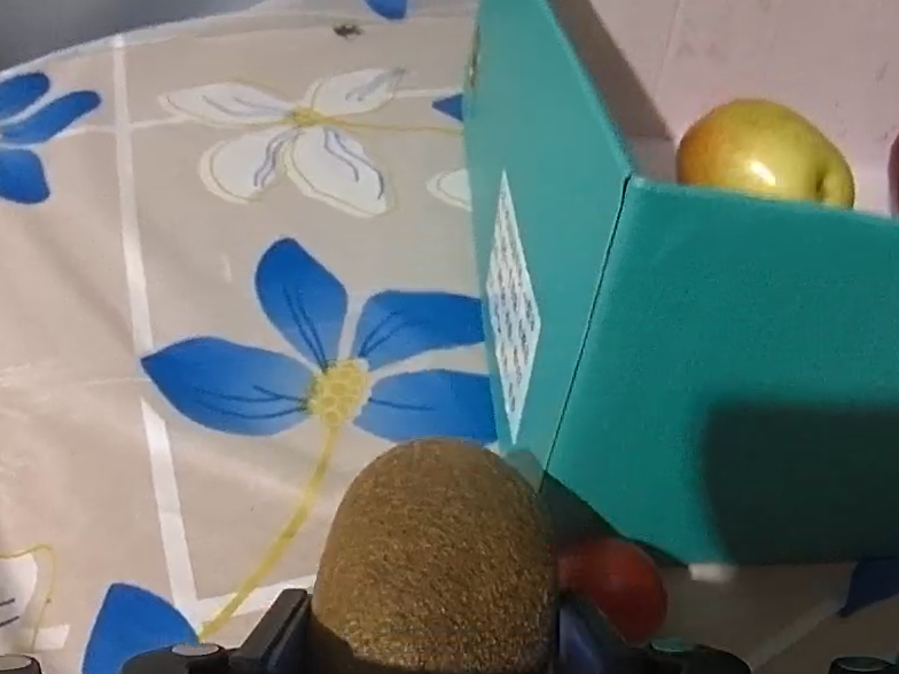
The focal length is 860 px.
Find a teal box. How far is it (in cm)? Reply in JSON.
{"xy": [742, 376], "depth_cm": 15.3}
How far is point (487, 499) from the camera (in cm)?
13.6
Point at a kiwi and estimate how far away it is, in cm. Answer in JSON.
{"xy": [436, 588], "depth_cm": 12.4}
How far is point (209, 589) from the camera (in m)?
0.19
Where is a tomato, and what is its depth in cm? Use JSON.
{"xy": [608, 567], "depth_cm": 18.2}
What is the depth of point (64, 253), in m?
0.27
